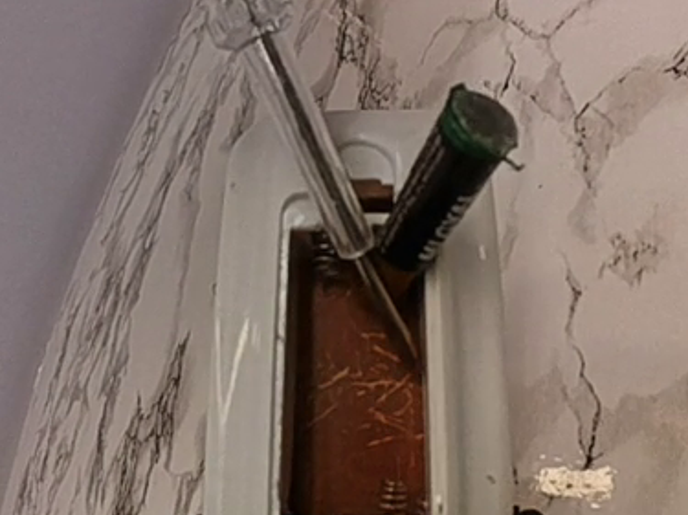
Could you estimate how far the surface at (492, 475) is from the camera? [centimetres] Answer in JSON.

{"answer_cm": 8.5}

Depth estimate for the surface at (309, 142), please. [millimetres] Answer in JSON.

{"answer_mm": 89}

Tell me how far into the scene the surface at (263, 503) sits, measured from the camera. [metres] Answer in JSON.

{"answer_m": 0.084}

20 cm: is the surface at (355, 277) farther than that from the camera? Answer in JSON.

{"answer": false}

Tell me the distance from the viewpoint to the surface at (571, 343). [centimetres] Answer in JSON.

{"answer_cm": 14.8}

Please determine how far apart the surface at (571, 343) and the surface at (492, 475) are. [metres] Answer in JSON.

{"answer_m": 0.073}

